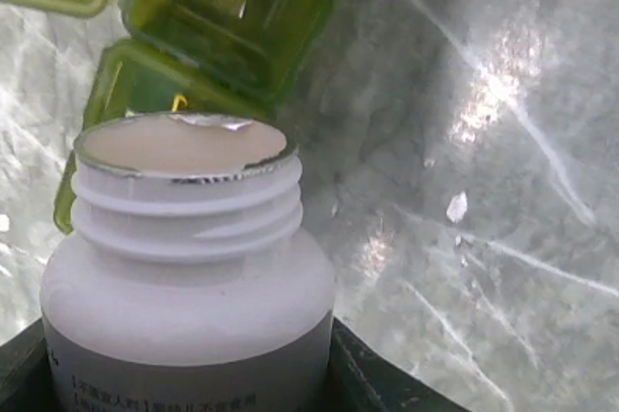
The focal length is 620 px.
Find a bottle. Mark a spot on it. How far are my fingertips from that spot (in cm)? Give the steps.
Where the fingertips would meet: pixel (202, 313), depth ≈ 14.9 cm
Bottle: pixel (188, 287), depth ≈ 8.8 cm
Ahead = object depth - fingertip depth = 8.8 - 14.9 = -6.1 cm
Right of the fingertips ≈ 0.0 cm
Down from the fingertips ≈ -1.1 cm
Straight-line distance = sqrt(ahead^2 + right^2 + down^2) = sqrt((-6.1)^2 + 0.0^2 + (-1.1)^2) = 6.2 cm
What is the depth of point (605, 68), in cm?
13.3
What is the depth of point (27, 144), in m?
0.18
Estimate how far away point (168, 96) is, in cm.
13.6
